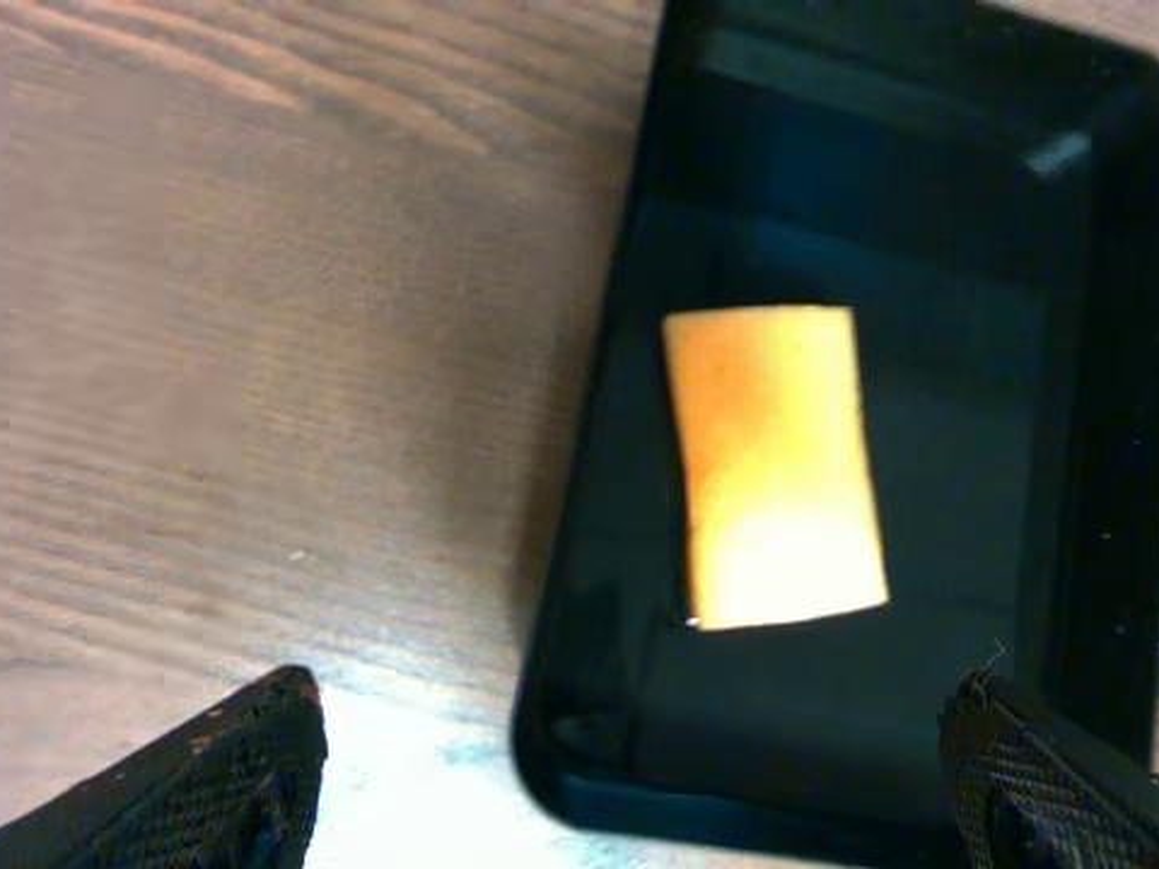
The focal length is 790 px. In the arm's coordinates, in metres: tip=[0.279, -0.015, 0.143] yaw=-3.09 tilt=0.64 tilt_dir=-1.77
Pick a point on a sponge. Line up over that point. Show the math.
Sponge: pixel (773, 467)
Where the gripper would land: (537, 623)
Gap right in the picture ≈ 0.065 m
Gap up in the picture ≈ 0.047 m
Picture right, in the arm's axes = (cos(yaw), sin(yaw)) = (cos(-3.09), sin(-3.09)) = (-0.999, -0.052)
Picture up, in the arm's axes = (-sin(yaw), cos(yaw)) = (0.052, -0.999)
Move = gap right × picture right + gap up × picture up = 0.065 × (-0.999, -0.052) + 0.047 × (0.052, -0.999) = (-0.062, -0.050) m
New position = tip + move = (0.279, -0.015) + (-0.062, -0.050) = (0.217, -0.065) m
Length of the move = √((-0.062)² + (-0.050)²) = 0.080 m
Lined up already (within 0.02 m)? 0.080 ≥ 0.02, so no
